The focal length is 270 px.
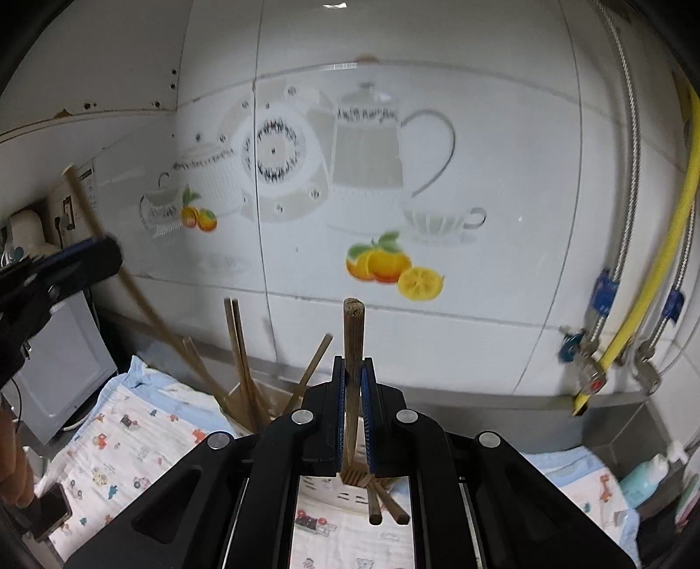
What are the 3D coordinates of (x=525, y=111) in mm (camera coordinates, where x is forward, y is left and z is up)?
(160, -160, 169)

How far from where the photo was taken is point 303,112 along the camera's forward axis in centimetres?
21.1

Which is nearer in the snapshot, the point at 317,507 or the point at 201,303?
the point at 317,507

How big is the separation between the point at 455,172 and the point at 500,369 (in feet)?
0.768

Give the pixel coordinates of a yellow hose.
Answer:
[669,249]

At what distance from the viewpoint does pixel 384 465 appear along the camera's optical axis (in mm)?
65

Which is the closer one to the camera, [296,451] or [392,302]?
[296,451]

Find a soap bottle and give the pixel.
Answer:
[645, 477]

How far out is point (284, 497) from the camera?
48 millimetres

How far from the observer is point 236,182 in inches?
10.23

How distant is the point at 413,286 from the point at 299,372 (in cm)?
19.4

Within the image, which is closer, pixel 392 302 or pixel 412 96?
pixel 412 96

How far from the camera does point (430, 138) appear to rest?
0.199 meters

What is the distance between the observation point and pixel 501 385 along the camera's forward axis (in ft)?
0.977

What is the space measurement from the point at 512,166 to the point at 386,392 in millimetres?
224

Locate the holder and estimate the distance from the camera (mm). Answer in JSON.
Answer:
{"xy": [350, 497], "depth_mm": 235}

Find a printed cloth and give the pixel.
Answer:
(127, 442)

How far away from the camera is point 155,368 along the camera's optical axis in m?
0.447

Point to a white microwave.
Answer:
[57,368]

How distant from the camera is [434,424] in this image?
0.243ft

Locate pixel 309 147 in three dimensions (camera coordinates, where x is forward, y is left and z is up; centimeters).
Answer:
(22.7, 3.8, 14.3)

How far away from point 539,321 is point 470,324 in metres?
0.085
